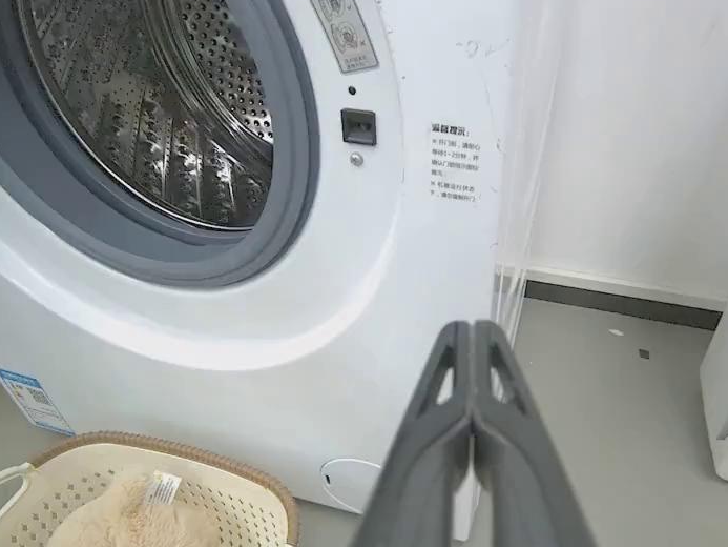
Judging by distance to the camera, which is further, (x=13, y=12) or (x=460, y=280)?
(x=13, y=12)

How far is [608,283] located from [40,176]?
813mm

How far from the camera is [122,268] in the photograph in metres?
0.528

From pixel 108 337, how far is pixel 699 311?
877 mm

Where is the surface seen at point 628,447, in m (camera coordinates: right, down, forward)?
(0.370, 0.245, 0.663)

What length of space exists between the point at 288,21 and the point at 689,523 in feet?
2.224

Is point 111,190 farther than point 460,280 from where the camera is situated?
Yes

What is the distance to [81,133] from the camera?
589 mm

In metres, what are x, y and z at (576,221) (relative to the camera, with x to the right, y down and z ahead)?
(0.360, -0.091, 0.842)

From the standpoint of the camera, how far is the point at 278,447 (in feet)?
1.887

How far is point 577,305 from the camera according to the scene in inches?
36.98

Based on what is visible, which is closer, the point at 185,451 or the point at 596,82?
the point at 185,451

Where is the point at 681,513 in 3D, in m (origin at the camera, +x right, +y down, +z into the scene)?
(0.395, 0.303, 0.572)

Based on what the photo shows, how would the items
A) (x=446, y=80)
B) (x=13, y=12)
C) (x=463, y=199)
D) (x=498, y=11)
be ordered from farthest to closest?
(x=13, y=12) > (x=463, y=199) > (x=446, y=80) > (x=498, y=11)

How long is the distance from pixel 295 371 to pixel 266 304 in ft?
0.216

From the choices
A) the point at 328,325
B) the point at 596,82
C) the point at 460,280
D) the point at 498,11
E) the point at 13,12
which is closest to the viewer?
the point at 498,11

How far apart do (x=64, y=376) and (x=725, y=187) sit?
36.05 inches

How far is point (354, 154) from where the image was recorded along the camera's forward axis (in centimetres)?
36.0

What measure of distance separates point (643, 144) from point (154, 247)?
664mm

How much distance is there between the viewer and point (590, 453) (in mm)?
663

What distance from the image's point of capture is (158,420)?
2.085 feet

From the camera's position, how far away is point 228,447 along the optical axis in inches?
24.22

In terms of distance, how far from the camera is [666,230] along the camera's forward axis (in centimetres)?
77.8
